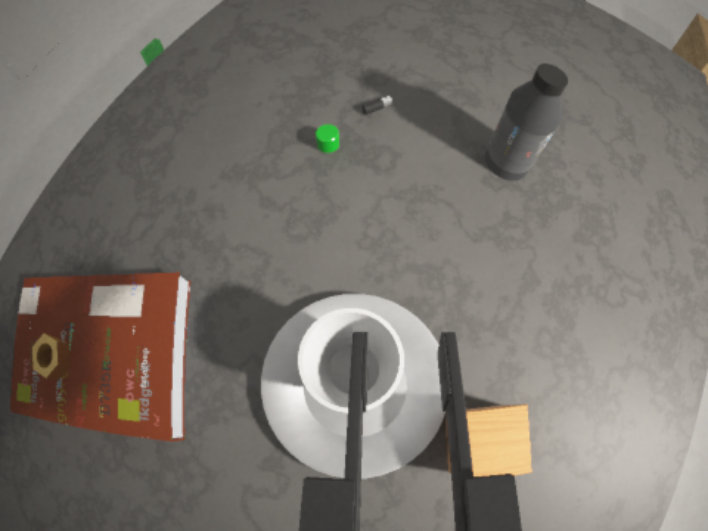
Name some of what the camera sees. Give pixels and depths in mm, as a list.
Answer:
- bottle [527,123]: 311 mm
- nut [44,357]: 303 mm
- plate [382,425]: 311 mm
- cylinder [328,137]: 392 mm
- book [106,353]: 313 mm
- plug [376,105]: 420 mm

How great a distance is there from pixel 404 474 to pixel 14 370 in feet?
1.39

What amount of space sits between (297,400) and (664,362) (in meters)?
0.38

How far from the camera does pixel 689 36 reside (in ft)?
3.42

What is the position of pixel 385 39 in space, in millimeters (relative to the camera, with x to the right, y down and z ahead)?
(39, -316, 480)

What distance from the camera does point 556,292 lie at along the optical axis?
1.149ft

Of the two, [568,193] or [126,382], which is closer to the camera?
[126,382]

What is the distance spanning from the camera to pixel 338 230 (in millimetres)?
378

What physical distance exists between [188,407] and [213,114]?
13.26 inches

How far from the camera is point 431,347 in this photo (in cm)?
32.4

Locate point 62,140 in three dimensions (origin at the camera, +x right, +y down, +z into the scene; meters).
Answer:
(-1.572, -0.655, 1.615)

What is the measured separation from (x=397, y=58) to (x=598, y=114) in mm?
287

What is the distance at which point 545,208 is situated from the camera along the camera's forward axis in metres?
0.38

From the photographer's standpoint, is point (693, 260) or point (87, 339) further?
point (693, 260)

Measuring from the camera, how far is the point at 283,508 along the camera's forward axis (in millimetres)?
290

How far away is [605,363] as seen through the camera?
0.32 m

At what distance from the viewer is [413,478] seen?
29.7 cm
